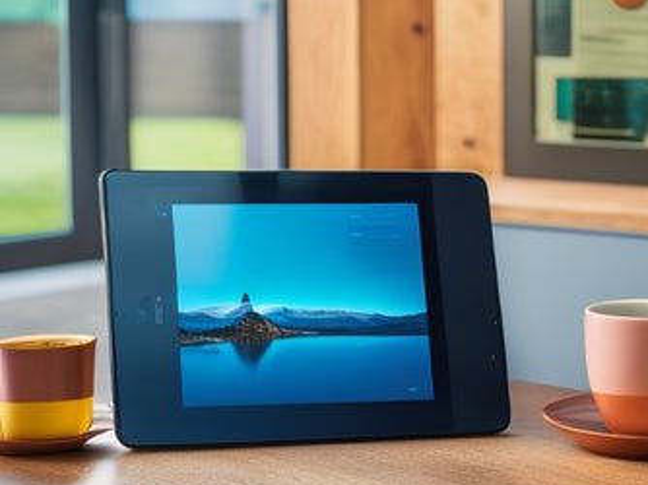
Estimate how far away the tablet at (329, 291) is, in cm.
157.2
